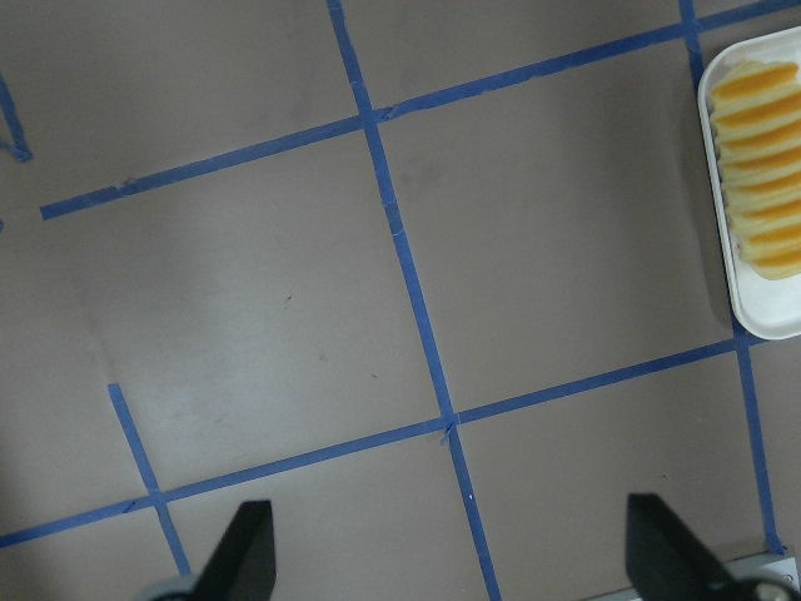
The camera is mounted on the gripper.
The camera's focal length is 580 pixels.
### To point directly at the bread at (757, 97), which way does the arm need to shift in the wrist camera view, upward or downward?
Up

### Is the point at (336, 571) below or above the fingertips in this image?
Below

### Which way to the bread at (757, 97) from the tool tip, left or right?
Right

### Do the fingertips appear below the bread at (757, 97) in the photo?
Yes

